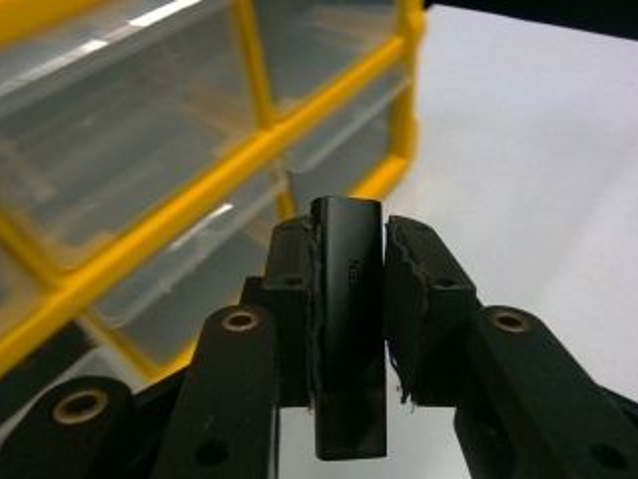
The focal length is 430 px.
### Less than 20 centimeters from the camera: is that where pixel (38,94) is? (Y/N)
Y

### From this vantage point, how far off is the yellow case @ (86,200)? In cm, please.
Approx. 16.0 centimeters

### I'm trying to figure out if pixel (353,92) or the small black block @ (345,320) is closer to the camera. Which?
The small black block @ (345,320)

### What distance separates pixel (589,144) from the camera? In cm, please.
Approx. 37.2 centimeters

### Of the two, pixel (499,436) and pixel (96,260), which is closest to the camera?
Pixel (499,436)

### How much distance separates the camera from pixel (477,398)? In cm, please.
Approx. 7.0 centimeters

